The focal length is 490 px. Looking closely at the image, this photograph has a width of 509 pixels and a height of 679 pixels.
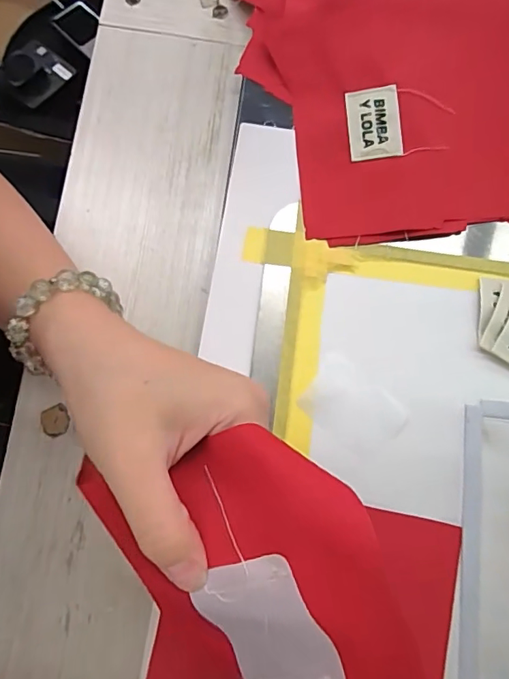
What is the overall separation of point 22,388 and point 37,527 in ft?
0.282

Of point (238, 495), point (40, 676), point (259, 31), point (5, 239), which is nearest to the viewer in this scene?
point (238, 495)

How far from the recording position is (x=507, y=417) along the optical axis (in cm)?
30.9

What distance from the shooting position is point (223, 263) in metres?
0.317

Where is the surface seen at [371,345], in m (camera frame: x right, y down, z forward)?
(0.077, 0.003, 0.316)

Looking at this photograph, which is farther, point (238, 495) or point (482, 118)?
point (482, 118)

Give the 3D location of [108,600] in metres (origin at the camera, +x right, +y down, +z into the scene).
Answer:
(-0.087, 0.156, 0.307)

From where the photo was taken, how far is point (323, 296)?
1.037ft

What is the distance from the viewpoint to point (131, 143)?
0.354 metres

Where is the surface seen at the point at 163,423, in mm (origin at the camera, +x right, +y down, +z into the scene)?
(-34, 31, 189)

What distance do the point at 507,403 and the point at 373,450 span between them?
3.67 inches

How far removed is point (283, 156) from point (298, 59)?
0.074 m

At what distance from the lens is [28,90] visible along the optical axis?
57.1 centimetres

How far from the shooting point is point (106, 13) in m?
0.362

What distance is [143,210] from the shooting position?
0.341 metres

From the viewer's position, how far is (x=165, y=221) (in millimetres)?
339

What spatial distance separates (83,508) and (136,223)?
0.189m

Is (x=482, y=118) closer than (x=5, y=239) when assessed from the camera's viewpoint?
No

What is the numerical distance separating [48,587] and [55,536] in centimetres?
2.9

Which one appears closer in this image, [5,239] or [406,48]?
[5,239]

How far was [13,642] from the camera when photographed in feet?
0.999

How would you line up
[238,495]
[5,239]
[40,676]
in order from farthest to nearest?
[40,676] > [5,239] > [238,495]

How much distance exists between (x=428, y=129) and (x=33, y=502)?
0.354m
